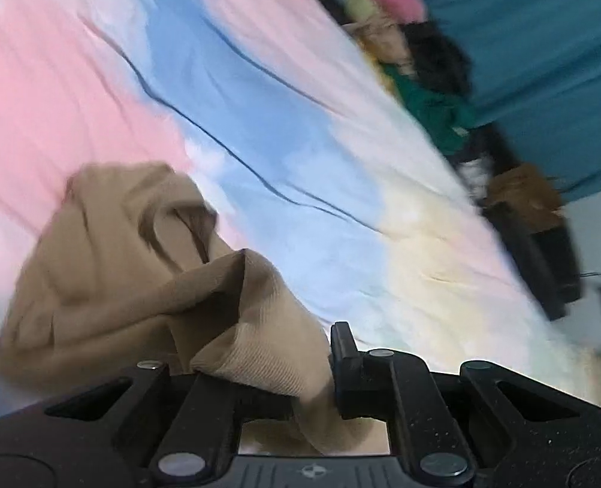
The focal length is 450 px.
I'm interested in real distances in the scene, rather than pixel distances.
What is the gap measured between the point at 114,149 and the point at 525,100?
1.832 meters

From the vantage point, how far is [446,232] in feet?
2.430

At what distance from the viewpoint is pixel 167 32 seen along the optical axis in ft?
1.280

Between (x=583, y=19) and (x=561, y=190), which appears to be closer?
(x=583, y=19)

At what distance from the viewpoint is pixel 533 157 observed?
1892mm

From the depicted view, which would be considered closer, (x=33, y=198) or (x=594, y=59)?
(x=33, y=198)

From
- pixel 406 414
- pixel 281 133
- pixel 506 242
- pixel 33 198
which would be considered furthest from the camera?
pixel 506 242

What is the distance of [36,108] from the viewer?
0.283m

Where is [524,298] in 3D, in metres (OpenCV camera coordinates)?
(0.533, 0.136, 0.966)

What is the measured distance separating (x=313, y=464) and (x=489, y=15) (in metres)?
1.826

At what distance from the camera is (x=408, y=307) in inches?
23.75

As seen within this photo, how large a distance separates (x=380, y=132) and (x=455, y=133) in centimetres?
78.7

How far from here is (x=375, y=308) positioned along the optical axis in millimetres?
536

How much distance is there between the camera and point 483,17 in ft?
4.821

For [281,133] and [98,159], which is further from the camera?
[281,133]

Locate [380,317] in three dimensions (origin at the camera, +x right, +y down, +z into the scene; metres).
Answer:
(0.099, 0.091, 0.538)

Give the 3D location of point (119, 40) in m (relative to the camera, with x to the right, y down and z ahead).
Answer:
(-0.165, -0.182, 0.348)

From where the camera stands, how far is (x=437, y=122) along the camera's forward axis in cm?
135.7

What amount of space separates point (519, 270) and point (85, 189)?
143.2cm

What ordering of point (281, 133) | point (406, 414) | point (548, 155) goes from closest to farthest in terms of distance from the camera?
point (406, 414) → point (281, 133) → point (548, 155)

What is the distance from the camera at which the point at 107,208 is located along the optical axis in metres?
0.260

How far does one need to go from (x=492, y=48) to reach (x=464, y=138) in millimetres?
551

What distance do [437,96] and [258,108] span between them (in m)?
1.121
